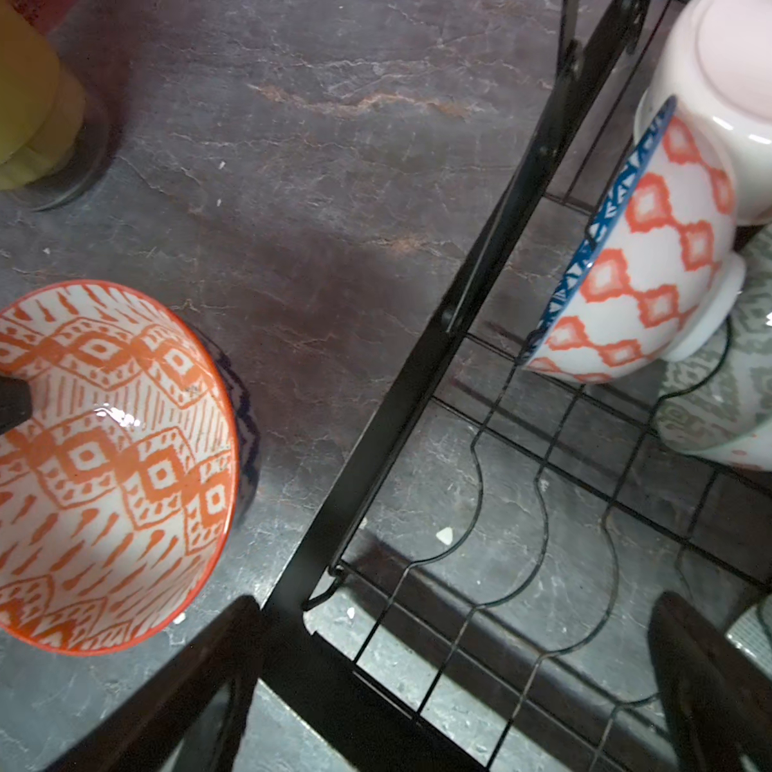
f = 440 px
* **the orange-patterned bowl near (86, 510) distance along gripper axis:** 0.078m
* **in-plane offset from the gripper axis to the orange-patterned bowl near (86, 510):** Left by 0.151m; down by 0.042m
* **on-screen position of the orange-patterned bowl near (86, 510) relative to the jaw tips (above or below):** Above
